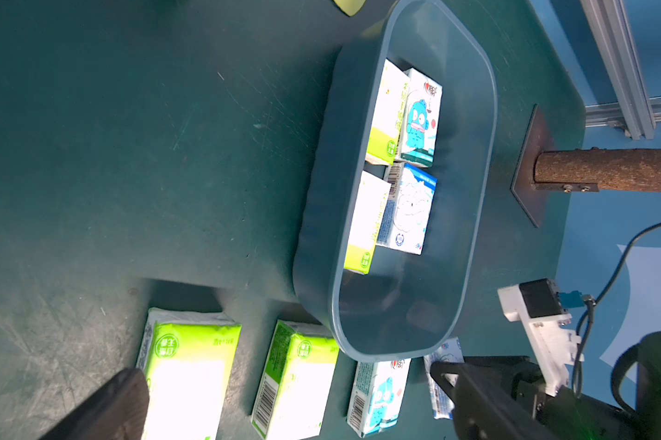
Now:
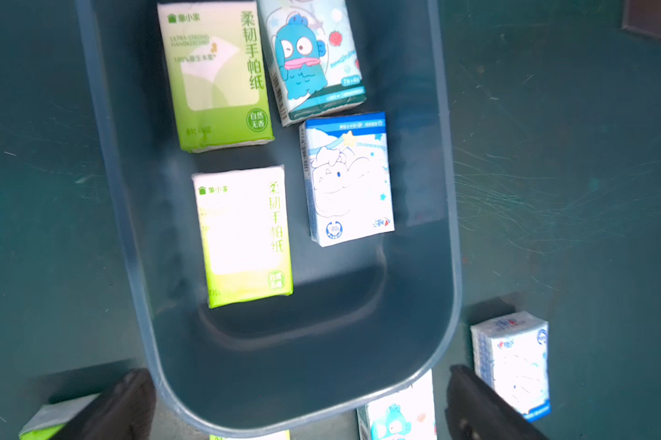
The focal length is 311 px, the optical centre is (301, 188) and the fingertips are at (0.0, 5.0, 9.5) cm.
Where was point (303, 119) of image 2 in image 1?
[405, 160]
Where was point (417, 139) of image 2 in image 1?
[447, 203]
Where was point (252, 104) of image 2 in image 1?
[392, 138]
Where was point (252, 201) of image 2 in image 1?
[375, 200]
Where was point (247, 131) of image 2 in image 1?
[385, 152]
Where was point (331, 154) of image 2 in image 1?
[412, 190]
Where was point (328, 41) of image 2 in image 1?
[430, 123]
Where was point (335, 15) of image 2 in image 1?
[436, 110]
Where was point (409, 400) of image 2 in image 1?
[396, 377]
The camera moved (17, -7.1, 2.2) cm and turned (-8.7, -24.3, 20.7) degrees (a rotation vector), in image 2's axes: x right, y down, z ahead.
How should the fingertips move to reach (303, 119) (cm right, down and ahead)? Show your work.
Match in image 1: (405, 160)
Lens distortion: small
Corrected for the turn = (405, 160) rotated by (8.7, 24.3, -20.7) degrees = (559, 20)
Disparity in x = 559 - 303 = 256 px
Pixels from centre = 559 - 301 = 258 px
Depth = (focal length * move right - pixels from centre * move ahead) / disparity = (311 * 17 - 258 * 2.2) / 256 = (5287 - 567.6) / 256 = 4719.4 / 256 = 18.4 cm
Right of the camera ~ 0.2 cm
Down from the camera ~ -3.9 cm
From the fingertips = (right, down, depth) - fingertips = (0.2, -3.9, 18.4) - (0.0, 5.0, 9.5) = (0.2, -8.9, 8.9) cm
Would the fingertips close on that exact spot? no
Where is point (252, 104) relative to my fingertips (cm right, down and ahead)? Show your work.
Match in image 1: (392, 138)
Lens distortion: small
Corrected for the turn = (392, 138) rotated by (8.7, 24.3, -20.7) degrees = (530, 2)
Disparity in x = 530 - 252 = 278 px
Pixels from centre = 530 - 301 = 229 px
Depth = (focal length * move right - pixels from centre * move ahead) / disparity = (311 * 17 - 229 * 2.2) / 278 = (5287 - 503.8) / 278 = 4783.2 / 278 = 17.2 cm
Right of the camera ~ -2.7 cm
Down from the camera ~ -4.3 cm
From the fingertips = (right, down, depth) - fingertips = (-2.7, -4.3, 17.2) - (0.0, 5.0, 9.5) = (-2.7, -9.3, 7.7) cm
Would the fingertips close on that exact spot? no
